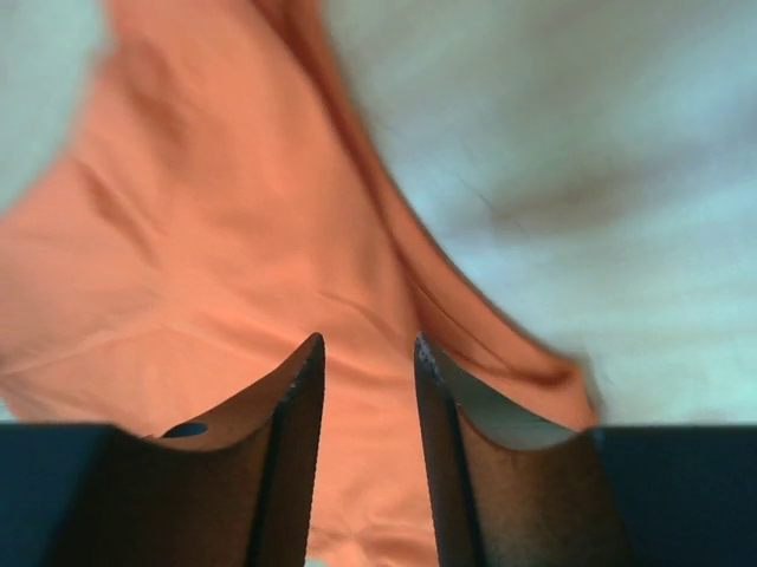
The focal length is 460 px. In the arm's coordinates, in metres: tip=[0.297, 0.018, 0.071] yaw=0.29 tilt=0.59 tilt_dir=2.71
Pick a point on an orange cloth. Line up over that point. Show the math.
Orange cloth: at (219, 217)
Going straight down, the gripper lands at: (429, 275)
Offset right in the image ≈ -0.114 m
Offset up in the image ≈ 0.008 m
Image right, in the arm's axes = (cos(yaw), sin(yaw)) = (cos(0.29), sin(0.29)) = (0.958, 0.286)
Image up, in the arm's axes = (-sin(yaw), cos(yaw)) = (-0.286, 0.958)
Move = offset right · image right + offset up · image up = -0.114 · (0.958, 0.286) + 0.008 · (-0.286, 0.958) = (-0.112, -0.025) m
Goal = tip + move = (0.297, 0.018) + (-0.112, -0.025) = (0.185, -0.007) m
Distance to move = √((-0.112)² + (-0.025)²) = 0.115 m
Lined up before moving (within 0.02 m)? 0.115 ≥ 0.02, so no
